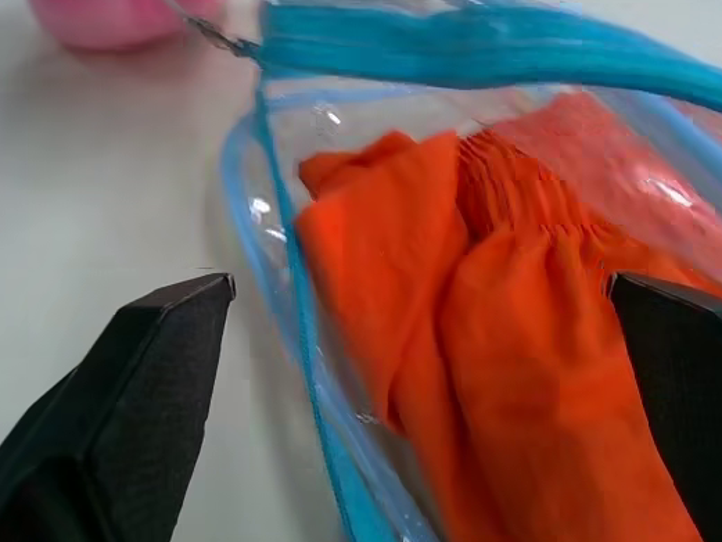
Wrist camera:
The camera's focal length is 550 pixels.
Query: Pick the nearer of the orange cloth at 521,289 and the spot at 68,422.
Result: the spot at 68,422
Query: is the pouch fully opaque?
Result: No, it's see-through.
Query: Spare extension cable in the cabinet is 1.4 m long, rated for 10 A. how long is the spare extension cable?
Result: 1.4 m
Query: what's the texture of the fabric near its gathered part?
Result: It's bunched into small, tight puckers and folds.
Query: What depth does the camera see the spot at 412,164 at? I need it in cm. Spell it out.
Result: seventeen centimetres
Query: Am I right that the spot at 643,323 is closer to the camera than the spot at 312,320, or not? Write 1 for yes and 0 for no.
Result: 1
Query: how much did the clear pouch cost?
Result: Can't tell from the photo.
